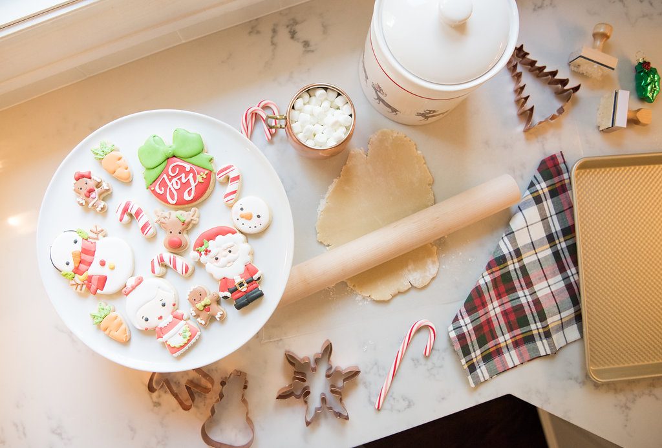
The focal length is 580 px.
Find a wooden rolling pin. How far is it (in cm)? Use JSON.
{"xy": [401, 238], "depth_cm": 73.8}
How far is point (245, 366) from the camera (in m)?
0.79
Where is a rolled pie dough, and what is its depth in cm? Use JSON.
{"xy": [379, 207], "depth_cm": 79.7}
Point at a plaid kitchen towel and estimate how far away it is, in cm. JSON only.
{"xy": [525, 283], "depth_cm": 79.2}
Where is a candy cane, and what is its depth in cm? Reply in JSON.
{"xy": [403, 354], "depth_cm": 78.6}
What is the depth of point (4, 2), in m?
0.67
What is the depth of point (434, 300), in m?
0.81
